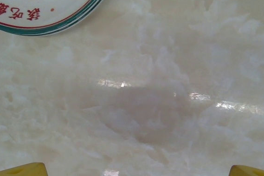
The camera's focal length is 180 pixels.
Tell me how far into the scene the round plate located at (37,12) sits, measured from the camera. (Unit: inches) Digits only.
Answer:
7.6
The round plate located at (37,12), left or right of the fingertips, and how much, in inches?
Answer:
4.2 to the left
